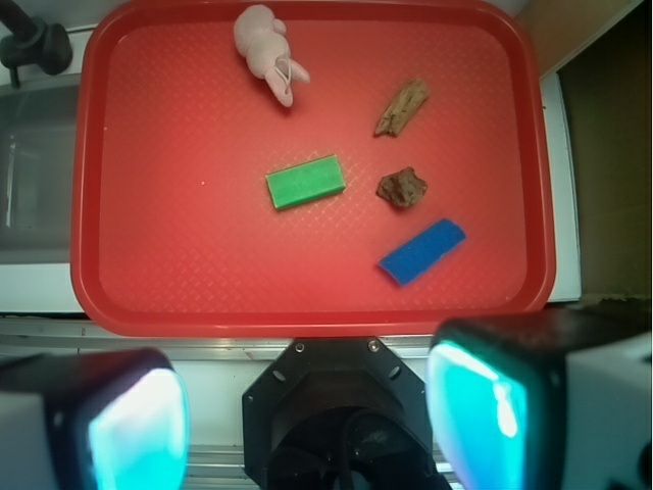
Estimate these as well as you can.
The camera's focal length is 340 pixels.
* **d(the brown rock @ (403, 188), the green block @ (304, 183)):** 8.3 centimetres.
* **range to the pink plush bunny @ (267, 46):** 27.9 centimetres.
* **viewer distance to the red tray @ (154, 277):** 29.1 centimetres.
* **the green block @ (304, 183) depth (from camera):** 29.1 centimetres.
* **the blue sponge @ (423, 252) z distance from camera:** 28.9 centimetres.
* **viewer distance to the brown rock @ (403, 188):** 27.5 centimetres.
